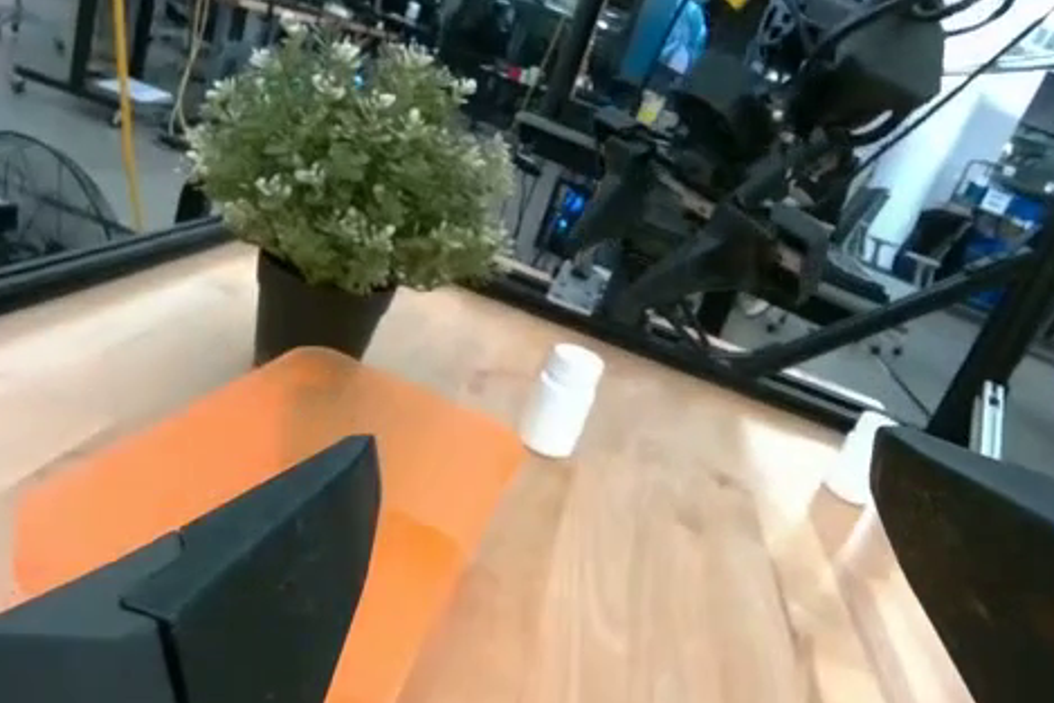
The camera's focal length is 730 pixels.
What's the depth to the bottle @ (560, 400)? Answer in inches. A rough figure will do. 19 in
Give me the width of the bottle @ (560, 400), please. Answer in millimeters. 38 mm
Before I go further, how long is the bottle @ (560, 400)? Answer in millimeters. 79 mm
